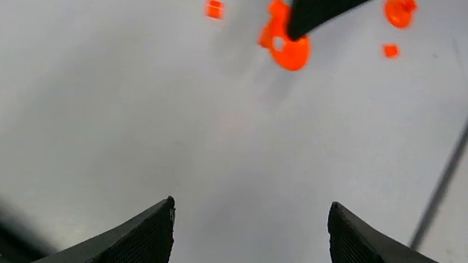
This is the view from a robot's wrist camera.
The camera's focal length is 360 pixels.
Q: If this picture were rotated 180 degrees, would the orange curved lego @ column 290, row 53 end up to the right or left of the small orange lego @ column 215, row 7?
A: left
Q: If paper is unrolled rightward across the image from beyond both, which of the small orange lego @ column 215, row 7 or the orange curved lego @ column 290, row 53 vanishes under it first?
A: the small orange lego
Q: Turn the image a quarter turn counterclockwise. Which of the orange curved lego @ column 290, row 53 or the small orange lego @ column 215, row 7 would then be further right?
A: the orange curved lego
